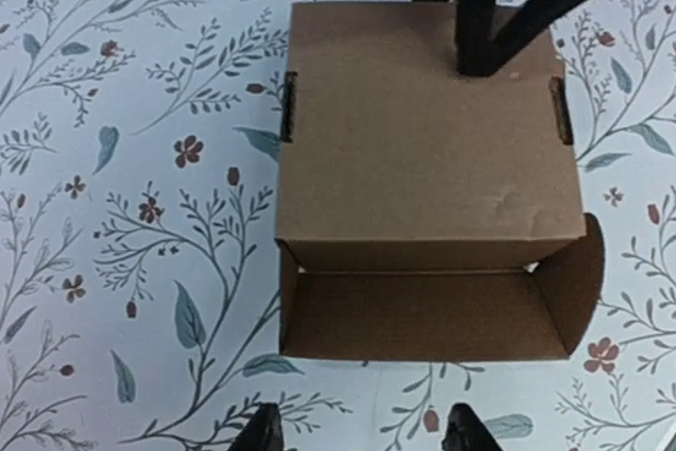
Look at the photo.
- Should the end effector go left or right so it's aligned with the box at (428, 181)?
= right
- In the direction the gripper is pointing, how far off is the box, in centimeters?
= 9.1
